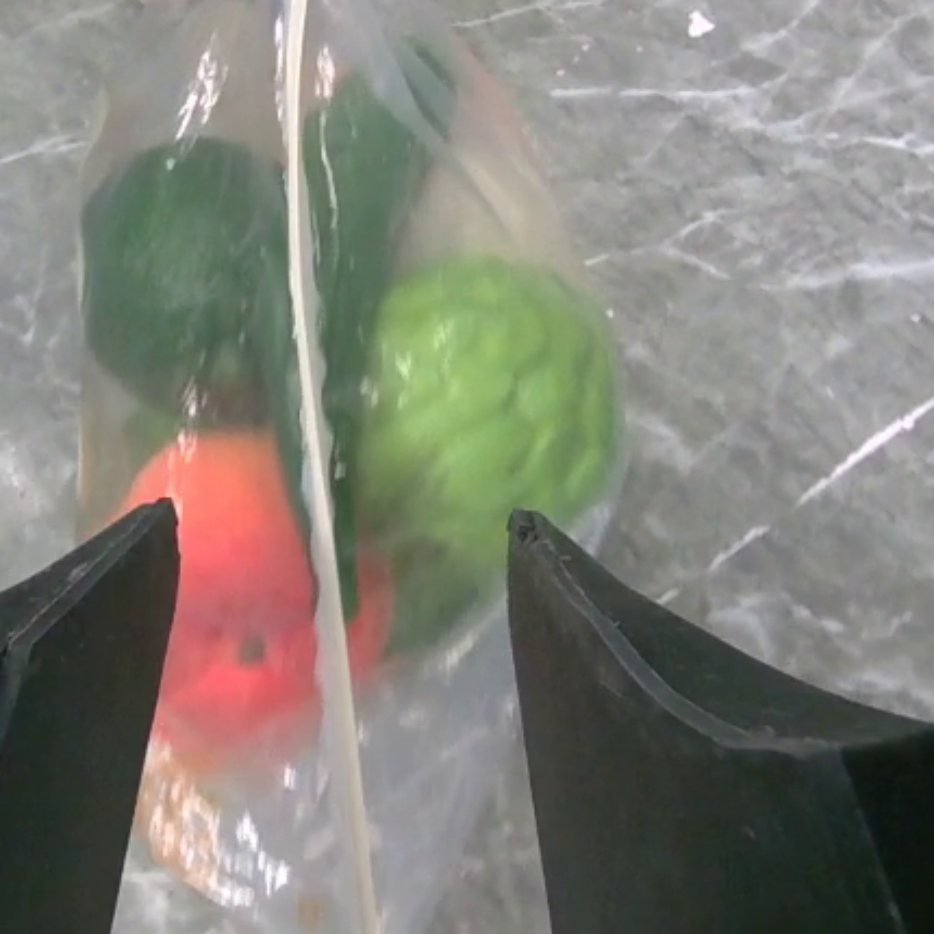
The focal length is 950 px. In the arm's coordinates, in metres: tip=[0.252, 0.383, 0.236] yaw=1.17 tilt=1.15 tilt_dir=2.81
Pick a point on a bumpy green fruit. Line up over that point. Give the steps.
Bumpy green fruit: pixel (494, 422)
Where the gripper would land: (382, 559)
Gap right in the picture ~ 0.024 m
Gap up in the picture ~ 0.025 m
Picture right, in the arm's axes = (cos(yaw), sin(yaw)) = (cos(1.17), sin(1.17)) = (0.390, 0.921)
Picture up, in the arm's axes = (-sin(yaw), cos(yaw)) = (-0.921, 0.390)
Move = gap right * picture right + gap up * picture up = 0.024 * (0.390, 0.921) + 0.025 * (-0.921, 0.390) = (-0.014, 0.032) m
New position = tip + move = (0.252, 0.383) + (-0.014, 0.032) = (0.238, 0.415) m
Distance to move = sqrt((-0.014)**2 + 0.032**2) = 0.035 m
Already lined up (within 0.02 m)? 0.035 >= 0.02, so no
